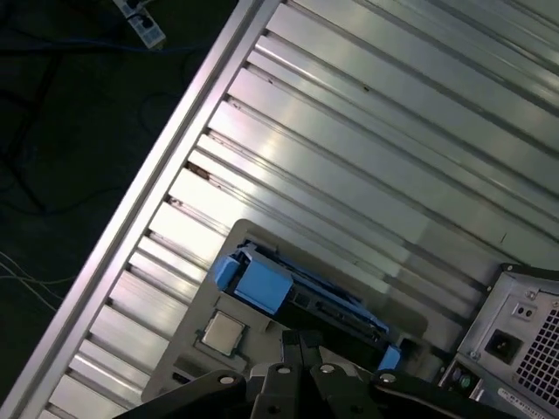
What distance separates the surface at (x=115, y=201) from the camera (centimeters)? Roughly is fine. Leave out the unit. 118
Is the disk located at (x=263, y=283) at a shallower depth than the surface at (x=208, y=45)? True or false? true
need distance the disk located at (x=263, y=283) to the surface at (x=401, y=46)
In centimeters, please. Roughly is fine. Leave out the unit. 31
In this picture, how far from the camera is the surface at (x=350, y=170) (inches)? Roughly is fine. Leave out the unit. 14
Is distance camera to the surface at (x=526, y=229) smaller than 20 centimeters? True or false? false
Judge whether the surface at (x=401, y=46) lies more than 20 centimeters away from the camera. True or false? true
